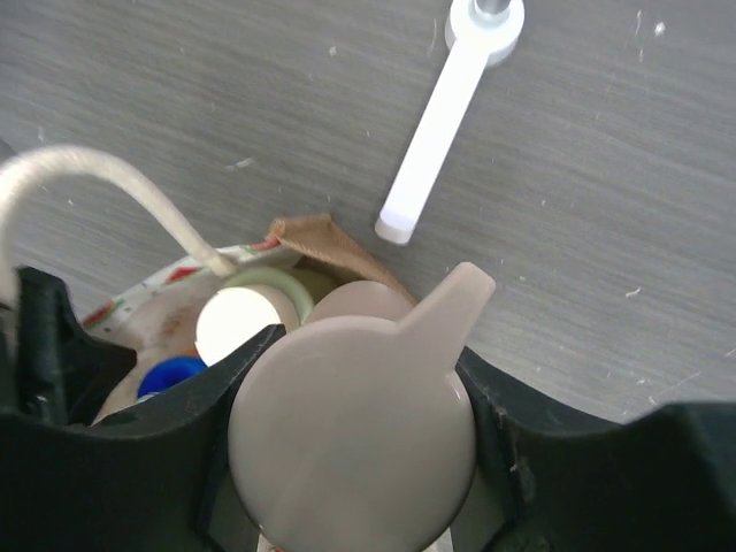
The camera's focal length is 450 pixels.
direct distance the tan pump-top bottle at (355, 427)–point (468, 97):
32.1 cm
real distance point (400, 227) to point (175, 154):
20.8 cm
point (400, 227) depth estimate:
35.1 cm
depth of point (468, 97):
34.9 cm
